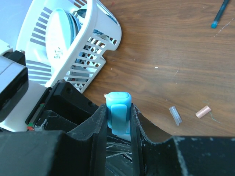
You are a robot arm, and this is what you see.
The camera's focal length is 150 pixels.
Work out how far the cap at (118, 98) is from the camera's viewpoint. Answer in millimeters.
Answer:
129 mm
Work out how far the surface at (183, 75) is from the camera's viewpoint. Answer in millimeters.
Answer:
335 mm
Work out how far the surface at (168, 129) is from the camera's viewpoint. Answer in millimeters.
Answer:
346 mm
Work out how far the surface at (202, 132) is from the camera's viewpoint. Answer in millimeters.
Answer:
304 mm
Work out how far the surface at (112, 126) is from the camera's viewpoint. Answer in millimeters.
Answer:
140 mm
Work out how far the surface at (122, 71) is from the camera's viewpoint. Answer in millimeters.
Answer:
440 mm
